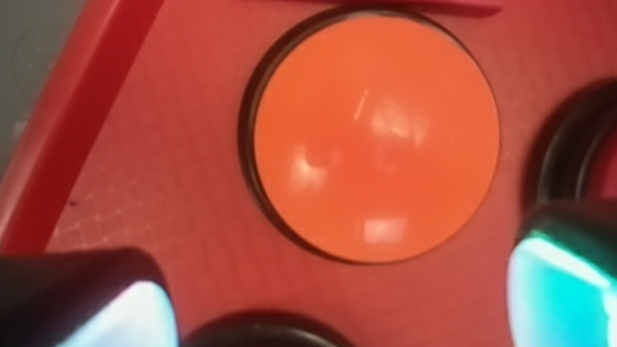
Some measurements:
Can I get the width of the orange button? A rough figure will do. 75 millimetres
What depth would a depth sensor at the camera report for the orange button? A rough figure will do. 124 millimetres
